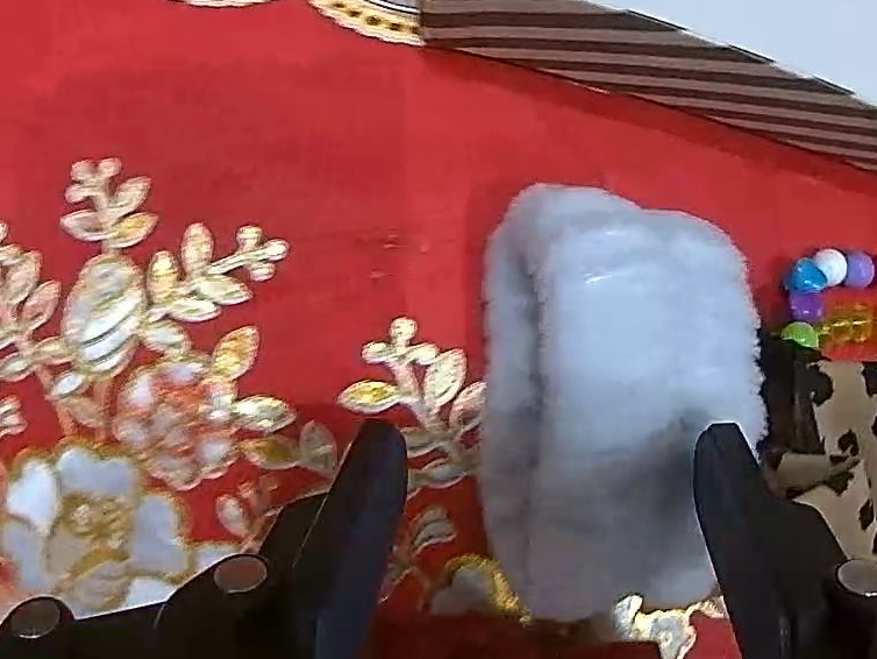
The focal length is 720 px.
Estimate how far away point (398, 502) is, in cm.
10.8
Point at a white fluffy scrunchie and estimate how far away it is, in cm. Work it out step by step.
Location: (617, 311)
Opposite edges: (616, 600), (628, 201)
Span in the image = √((628 − 616)² + (600 − 201)²) = 399 px
Actual span ≈ 7.4 cm
Depth = focal length × actual span ÷ span in the image = 720 × 7.4 ÷ 399 = 13.4 cm
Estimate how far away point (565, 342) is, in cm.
11.9
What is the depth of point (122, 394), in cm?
13.7
